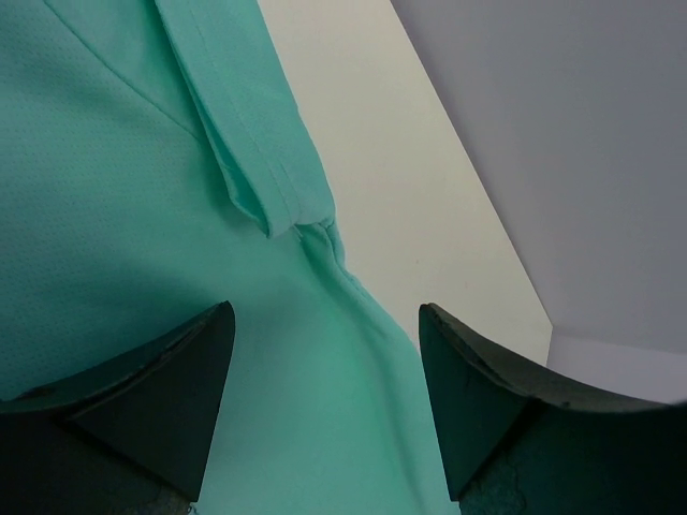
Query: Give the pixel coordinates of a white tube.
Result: I don't see a white tube.
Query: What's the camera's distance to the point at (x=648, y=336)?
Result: 62.2cm
